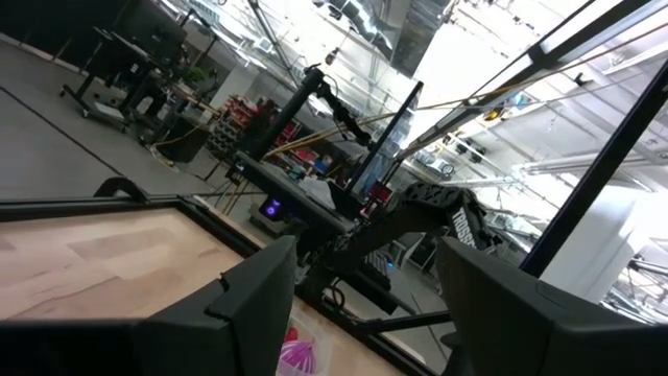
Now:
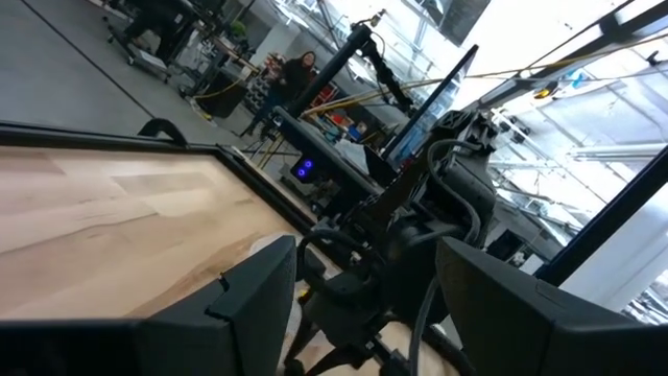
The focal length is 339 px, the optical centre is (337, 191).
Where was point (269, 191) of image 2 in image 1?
[236, 238]
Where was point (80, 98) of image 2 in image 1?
[31, 156]
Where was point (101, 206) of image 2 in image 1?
[56, 277]
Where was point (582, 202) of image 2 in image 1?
[542, 212]
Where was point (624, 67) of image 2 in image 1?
[557, 88]
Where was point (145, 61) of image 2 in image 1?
[101, 112]
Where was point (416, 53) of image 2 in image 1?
[372, 87]
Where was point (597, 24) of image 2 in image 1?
[526, 54]
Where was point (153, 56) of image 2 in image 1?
[110, 107]
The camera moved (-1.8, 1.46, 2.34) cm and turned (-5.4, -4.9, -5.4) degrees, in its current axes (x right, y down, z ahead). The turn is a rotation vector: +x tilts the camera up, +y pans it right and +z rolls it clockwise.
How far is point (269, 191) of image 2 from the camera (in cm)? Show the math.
In image 1: (236, 238)
Lens distortion: small
Corrected for the turn = (236, 238) rotated by (5.4, 4.9, 5.4) degrees = (265, 197)
Shift in y = 197 - 191 = 6 px, too small to triangulate
Depth: about 79.9 cm
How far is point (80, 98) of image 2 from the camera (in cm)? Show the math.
In image 1: (31, 156)
Lens distortion: small
Corrected for the turn = (31, 156) rotated by (5.4, 4.9, 5.4) degrees = (81, 101)
Shift in y = 101 - 98 = 3 px, too small to triangulate
Depth: about 244.9 cm
